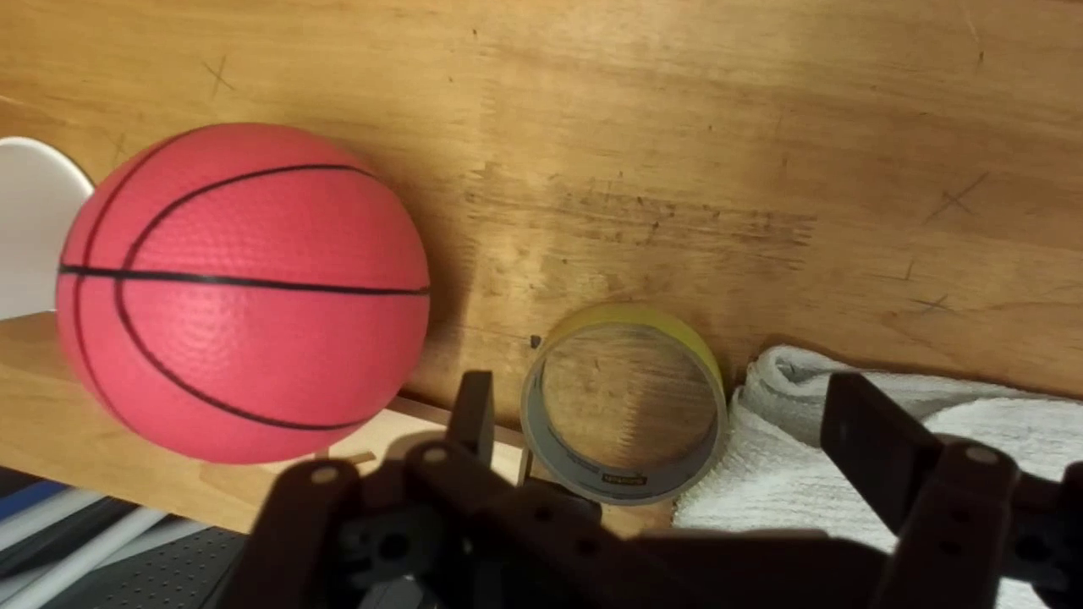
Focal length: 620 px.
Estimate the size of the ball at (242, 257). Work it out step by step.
Real size ≈ 10.4 cm
Edge pixels: (242, 123), (242, 463)
Size in pixels = 463 − 123 = 340 px
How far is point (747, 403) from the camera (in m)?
0.241
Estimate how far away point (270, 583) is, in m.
0.084
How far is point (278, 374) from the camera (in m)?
0.179
